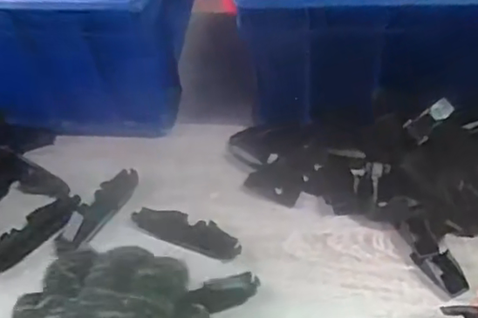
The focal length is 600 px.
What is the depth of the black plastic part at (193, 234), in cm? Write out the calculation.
Edges: (133, 212), (241, 251)
Real span ≈ 8.0 cm
Apparent span = √((241 − 133)² + (251 − 212)²) = 115 px
Distance from the camera = focal length × real span / apparent span = 600 × 8.0 / 115 = 41.7 cm
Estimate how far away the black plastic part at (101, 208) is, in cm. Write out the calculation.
Edges: (137, 173), (72, 241)
Real span ≈ 6.8 cm
Apparent span = √((137 − 72)² + (241 − 173)²) = 94 px
Distance from the camera = focal length × real span / apparent span = 600 × 6.8 / 94 = 43.4 cm
